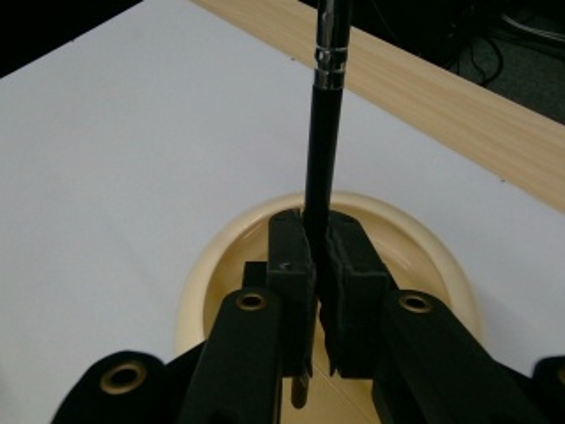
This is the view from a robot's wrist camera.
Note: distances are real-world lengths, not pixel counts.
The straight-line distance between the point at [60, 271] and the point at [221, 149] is 0.139 meters.
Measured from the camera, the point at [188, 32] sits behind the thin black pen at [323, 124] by 0.290 meters.
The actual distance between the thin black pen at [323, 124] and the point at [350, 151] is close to 0.196 meters.
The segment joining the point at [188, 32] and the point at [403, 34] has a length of 1.051 meters.
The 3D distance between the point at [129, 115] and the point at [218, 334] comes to 0.301 meters.
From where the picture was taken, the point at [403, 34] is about 1.225 meters away.
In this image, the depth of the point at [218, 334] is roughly 0.062 meters.
